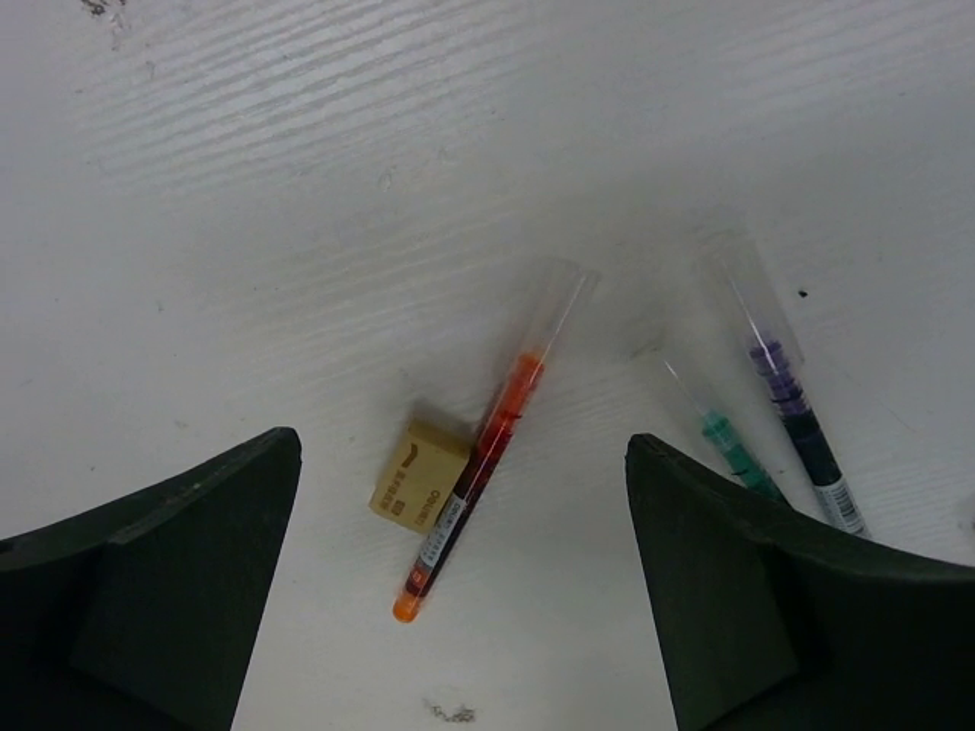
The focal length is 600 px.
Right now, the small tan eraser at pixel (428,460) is 41 mm from the gripper tips.
